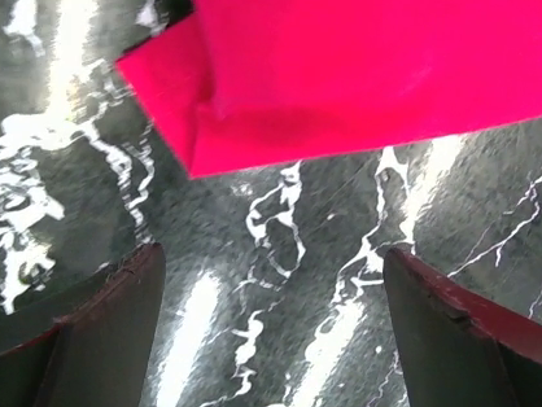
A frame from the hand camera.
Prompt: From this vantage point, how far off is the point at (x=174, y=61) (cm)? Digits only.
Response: 15.5

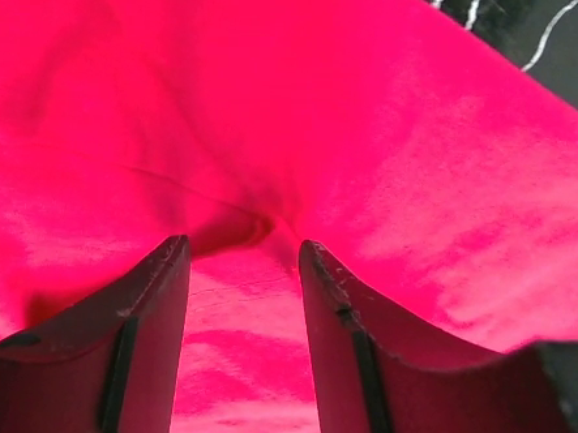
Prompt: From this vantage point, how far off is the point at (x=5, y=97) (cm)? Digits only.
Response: 11.6

